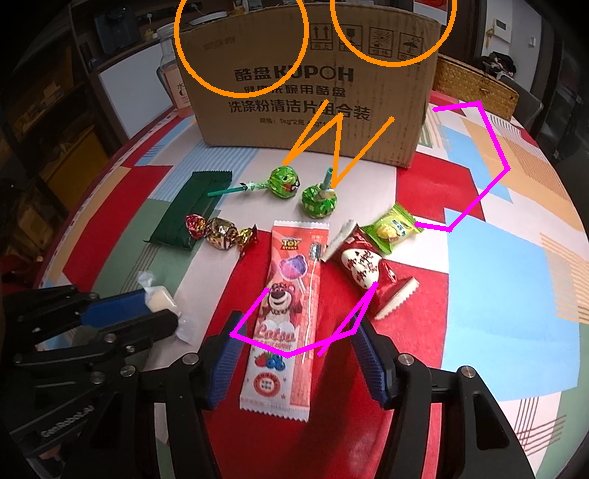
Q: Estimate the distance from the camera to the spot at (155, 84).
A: 663mm.
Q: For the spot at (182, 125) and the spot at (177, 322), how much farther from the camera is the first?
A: 181mm.
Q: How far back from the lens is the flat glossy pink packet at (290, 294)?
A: 131mm.
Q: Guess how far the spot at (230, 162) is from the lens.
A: 221mm.
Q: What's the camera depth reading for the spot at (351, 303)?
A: 137mm.
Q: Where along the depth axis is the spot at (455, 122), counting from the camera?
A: 261mm.
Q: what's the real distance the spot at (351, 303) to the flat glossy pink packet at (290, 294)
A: 39mm.
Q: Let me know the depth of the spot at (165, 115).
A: 356mm.
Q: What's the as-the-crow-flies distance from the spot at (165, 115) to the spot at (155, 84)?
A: 676mm.
